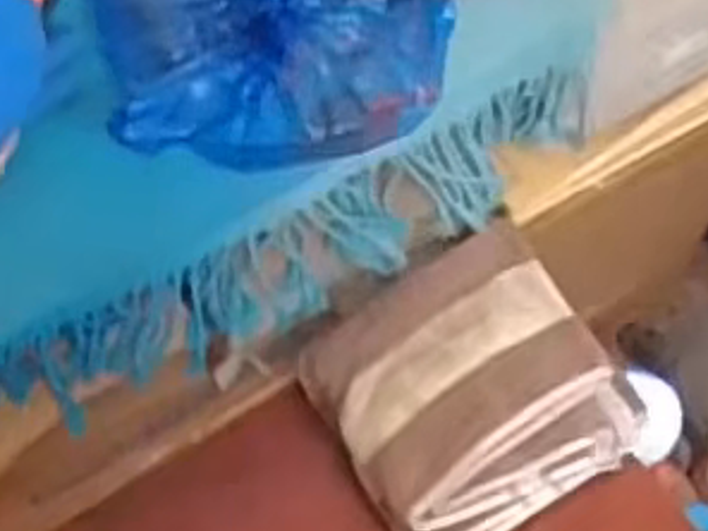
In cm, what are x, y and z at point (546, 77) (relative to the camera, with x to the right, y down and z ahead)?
(13.0, -12.7, 97.5)

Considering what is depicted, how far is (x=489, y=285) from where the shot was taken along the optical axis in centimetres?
95.4

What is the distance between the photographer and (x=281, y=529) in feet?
2.941

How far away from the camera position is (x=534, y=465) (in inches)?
35.96

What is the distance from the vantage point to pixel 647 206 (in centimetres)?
107.9

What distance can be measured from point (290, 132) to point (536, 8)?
21.2 cm

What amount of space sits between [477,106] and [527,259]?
0.372 feet

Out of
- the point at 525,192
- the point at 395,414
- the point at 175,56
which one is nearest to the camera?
the point at 175,56

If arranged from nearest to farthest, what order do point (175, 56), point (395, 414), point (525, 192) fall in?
point (175, 56), point (395, 414), point (525, 192)

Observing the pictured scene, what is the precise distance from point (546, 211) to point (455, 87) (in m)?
0.133

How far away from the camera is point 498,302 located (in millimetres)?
952

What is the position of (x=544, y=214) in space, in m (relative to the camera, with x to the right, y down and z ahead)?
(0.134, -0.036, 1.008)

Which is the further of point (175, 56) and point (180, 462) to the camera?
point (180, 462)

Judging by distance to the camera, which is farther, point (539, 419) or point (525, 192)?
point (525, 192)

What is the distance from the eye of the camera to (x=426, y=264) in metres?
0.955

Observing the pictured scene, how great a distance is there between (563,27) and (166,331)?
32.4cm

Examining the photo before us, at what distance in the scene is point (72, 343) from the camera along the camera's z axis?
2.749 ft

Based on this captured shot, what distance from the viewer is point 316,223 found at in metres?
0.908

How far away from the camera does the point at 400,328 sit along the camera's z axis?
3.049ft

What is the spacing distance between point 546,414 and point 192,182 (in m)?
0.281

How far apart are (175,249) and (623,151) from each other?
0.360m

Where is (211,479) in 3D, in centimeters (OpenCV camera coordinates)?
(-9.4, 14.1, 90.7)
